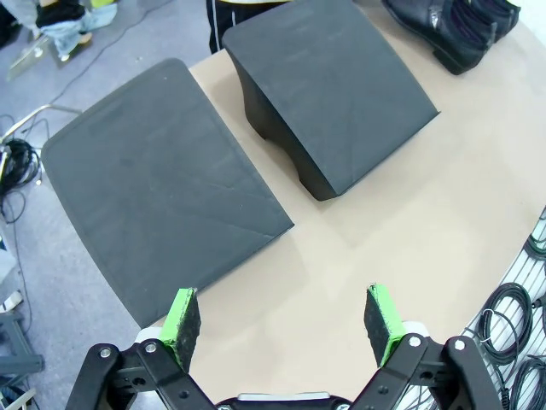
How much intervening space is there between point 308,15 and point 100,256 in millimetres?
405

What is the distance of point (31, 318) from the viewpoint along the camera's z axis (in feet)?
3.738

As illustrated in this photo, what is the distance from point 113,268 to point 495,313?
707 mm

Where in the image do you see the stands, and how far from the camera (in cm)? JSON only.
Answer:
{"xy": [162, 206], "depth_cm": 32.2}

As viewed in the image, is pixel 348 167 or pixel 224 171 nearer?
pixel 224 171

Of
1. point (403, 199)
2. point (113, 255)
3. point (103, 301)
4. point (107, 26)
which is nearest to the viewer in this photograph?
point (113, 255)

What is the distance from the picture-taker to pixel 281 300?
0.383 m

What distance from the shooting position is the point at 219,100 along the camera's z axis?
0.453m

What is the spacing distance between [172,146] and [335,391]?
0.366 metres

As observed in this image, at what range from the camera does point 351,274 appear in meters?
0.393

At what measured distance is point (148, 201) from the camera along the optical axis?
1.047 ft

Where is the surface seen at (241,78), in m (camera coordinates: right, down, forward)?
(-0.040, -0.165, 0.370)

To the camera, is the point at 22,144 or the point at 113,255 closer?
the point at 113,255

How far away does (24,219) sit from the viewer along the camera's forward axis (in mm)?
1268

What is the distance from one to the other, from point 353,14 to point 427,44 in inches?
9.46

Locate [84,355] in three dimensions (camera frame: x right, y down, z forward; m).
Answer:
(-0.871, 0.684, 1.117)

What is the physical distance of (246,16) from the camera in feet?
1.844

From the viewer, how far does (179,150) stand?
1.072 ft
